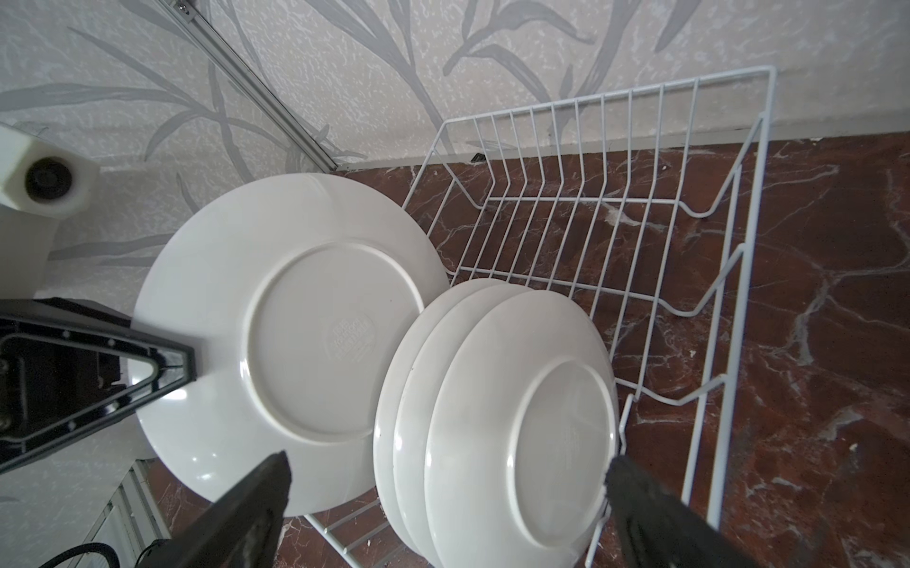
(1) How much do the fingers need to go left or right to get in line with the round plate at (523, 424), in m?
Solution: right 0.05 m
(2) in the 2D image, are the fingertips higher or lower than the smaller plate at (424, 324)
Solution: lower
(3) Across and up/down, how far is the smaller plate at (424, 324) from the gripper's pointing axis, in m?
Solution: left 0.01 m; down 0.03 m
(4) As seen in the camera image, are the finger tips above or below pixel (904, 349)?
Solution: below
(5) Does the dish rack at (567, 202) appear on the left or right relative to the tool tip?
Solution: right
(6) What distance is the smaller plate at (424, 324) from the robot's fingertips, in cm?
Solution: 12 cm
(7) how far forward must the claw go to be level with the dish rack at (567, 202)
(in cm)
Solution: 37 cm
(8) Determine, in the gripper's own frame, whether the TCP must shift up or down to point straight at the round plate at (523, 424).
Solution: down
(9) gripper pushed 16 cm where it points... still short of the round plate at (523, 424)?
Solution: no
